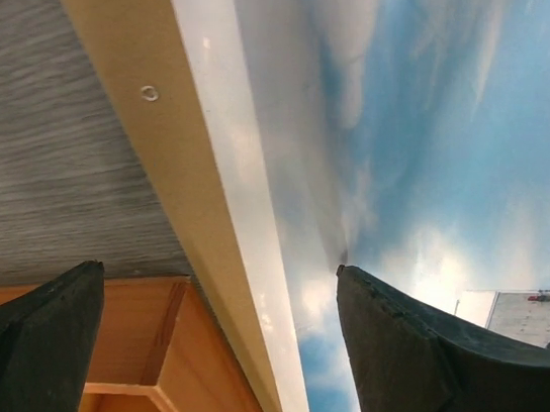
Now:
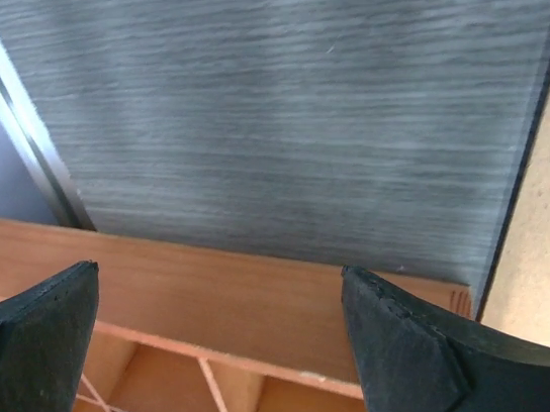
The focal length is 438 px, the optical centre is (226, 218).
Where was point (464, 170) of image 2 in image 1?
[120, 185]
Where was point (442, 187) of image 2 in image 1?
[116, 201]
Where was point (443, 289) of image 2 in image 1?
[168, 283]
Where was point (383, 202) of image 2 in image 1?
[87, 221]
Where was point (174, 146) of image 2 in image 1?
out of view
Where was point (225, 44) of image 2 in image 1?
out of view
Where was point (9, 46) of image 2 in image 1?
out of view
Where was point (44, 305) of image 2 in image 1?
on the gripper
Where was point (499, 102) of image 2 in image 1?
[106, 129]
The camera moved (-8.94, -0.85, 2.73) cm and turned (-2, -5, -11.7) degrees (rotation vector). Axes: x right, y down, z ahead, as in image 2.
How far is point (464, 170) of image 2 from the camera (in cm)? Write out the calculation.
Match in image 1: (120, 185)
Lens distortion: small
Without the rotation = (120, 185) rotated by (2, 5, 11.7) degrees = (169, 154)
Disparity in x = 169 - 464 = -295 px
Pixels from centre = 169 - 226 = -57 px
Depth = (focal length * move right - pixels from centre * move ahead) / disparity = (438 * (-8.94) - (-57) * 2.73) / (-295) = (-3915.72 - (-155.61)) / (-295) = -3760.11 / (-295) = 12.7 cm
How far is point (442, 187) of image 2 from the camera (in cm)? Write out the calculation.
Match in image 1: (116, 201)
Lens distortion: small
Without the rotation = (116, 201) rotated by (2, 5, 11.7) degrees = (163, 168)
Disparity in x = 163 - 442 = -279 px
Pixels from centre = 163 - 226 = -63 px
Depth = (focal length * move right - pixels from centre * move ahead) / disparity = (438 * (-8.94) - (-63) * 2.73) / (-279) = (-3915.72 - (-171.99)) / (-279) = -3743.73 / (-279) = 13.4 cm
